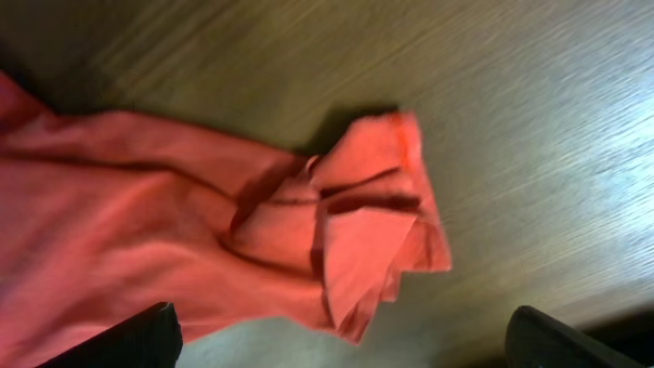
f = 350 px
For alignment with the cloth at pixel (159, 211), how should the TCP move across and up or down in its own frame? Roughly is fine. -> Left 0.13 m and down 0.04 m.
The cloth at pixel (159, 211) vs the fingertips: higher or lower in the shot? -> Higher.
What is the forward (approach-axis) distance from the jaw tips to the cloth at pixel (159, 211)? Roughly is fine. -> 0.14 m.
